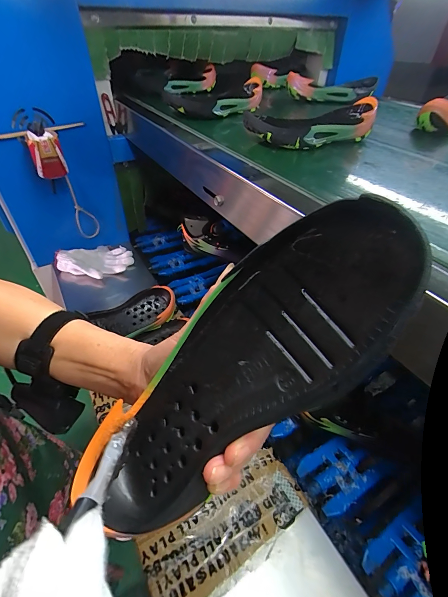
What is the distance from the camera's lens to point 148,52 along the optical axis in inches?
29.25

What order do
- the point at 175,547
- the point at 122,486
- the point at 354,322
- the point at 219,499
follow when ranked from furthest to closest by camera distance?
the point at 219,499 > the point at 175,547 > the point at 122,486 > the point at 354,322

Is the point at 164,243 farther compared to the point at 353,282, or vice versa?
the point at 164,243

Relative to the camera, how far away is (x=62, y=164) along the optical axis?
70.4 centimetres

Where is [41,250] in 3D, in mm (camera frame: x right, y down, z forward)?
(-497, -130, 824)

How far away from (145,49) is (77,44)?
152 mm

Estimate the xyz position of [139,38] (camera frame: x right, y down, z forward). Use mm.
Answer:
(-199, -614, 712)

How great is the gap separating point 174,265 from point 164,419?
2.490 feet

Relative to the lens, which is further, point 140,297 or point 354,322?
point 140,297

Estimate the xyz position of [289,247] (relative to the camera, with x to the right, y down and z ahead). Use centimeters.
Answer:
(3.9, -3.0, 18.0)

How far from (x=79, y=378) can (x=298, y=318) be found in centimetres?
20.3

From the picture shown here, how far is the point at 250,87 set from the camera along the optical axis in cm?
70.7

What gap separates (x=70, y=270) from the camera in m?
0.830

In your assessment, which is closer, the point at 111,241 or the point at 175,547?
the point at 175,547

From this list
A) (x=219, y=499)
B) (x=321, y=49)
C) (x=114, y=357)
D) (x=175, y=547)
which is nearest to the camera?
(x=114, y=357)

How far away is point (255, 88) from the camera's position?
680mm

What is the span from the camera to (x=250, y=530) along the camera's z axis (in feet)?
1.414

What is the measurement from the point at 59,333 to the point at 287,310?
20.8cm

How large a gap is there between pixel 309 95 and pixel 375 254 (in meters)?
0.823

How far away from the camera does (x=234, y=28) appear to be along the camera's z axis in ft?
2.629

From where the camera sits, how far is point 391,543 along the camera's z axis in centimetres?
45.0

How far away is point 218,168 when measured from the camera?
441 mm

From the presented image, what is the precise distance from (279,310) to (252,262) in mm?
35
